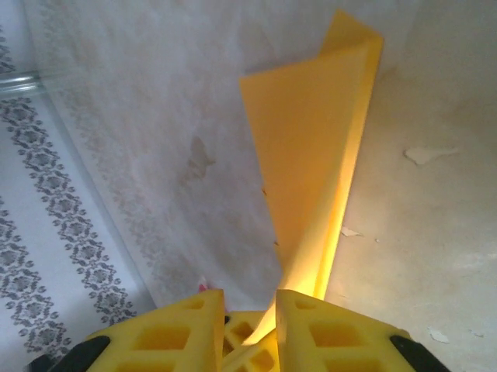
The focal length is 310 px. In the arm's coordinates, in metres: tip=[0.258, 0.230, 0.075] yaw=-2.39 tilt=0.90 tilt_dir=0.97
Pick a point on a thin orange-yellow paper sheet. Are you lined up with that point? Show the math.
Thin orange-yellow paper sheet: pixel (306, 108)
Spot straight below the gripper: (372, 214)
Error right in the image ~ -0.038 m
Error up in the image ~ 0.036 m
Image right, in the arm's axes = (cos(yaw), sin(yaw)) = (cos(-2.39), sin(-2.39)) = (-0.731, -0.683)
Image up, in the arm's axes = (-sin(yaw), cos(yaw)) = (0.683, -0.731)
Move = error right * image right + error up * image up = -0.038 * (-0.731, -0.683) + 0.036 * (0.683, -0.731) = (0.052, 0.000) m
Target = tip + move = (0.258, 0.230) + (0.052, 0.000) = (0.310, 0.230) m
Distance to move = sqrt(0.052**2 + 0.000**2) = 0.052 m
Lined up (within 0.02 m)? 0.052 >= 0.02, so no
